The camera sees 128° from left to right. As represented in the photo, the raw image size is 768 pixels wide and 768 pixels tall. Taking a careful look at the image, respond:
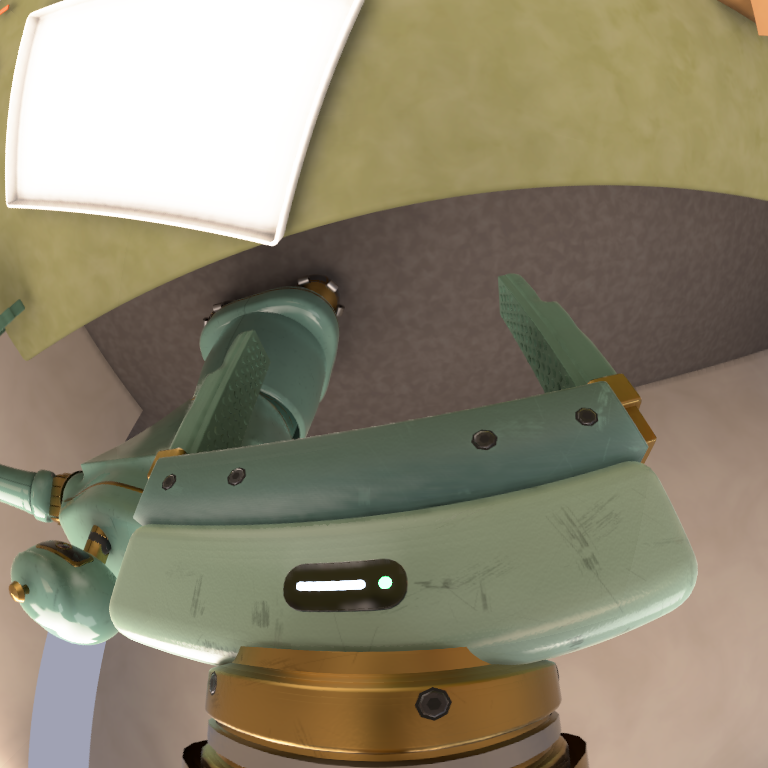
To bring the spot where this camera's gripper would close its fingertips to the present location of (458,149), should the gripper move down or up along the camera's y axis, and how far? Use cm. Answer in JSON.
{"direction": "up", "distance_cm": 20.4}

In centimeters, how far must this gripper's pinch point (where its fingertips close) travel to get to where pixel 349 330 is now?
113.8

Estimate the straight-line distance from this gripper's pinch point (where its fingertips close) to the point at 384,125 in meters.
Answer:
0.248

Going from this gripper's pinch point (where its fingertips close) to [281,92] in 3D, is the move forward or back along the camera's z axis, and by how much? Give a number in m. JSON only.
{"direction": "forward", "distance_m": 0.083}

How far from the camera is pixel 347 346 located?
51.74 inches

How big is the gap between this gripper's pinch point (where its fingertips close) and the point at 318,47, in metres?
0.293

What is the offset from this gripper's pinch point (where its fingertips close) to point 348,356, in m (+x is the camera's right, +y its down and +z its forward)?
(-0.136, -0.079, 1.195)

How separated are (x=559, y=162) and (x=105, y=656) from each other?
2296 millimetres

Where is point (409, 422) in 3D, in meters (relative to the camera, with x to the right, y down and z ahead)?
(0.005, 0.008, 0.067)

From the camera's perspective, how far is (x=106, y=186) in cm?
26.3

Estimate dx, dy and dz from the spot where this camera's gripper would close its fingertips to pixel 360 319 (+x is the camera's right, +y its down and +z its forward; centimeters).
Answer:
(-8.2, -20.7, 108.9)

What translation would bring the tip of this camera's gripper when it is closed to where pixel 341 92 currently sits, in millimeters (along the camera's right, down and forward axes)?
(-37, -247, 92)

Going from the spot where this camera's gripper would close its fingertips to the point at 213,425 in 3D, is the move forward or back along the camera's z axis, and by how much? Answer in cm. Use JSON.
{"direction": "back", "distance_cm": 4.3}

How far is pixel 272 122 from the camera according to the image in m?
0.252

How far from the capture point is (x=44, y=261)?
0.307 m

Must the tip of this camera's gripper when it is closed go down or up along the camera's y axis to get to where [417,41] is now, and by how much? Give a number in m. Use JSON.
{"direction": "up", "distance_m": 0.291}

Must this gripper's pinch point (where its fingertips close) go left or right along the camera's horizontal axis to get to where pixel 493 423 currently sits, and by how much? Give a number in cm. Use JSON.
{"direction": "right", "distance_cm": 2.4}

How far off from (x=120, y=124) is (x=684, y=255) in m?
1.798

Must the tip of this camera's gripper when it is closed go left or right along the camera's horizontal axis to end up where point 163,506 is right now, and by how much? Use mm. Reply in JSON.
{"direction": "left", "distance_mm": 46}

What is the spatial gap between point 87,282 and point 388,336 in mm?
1043
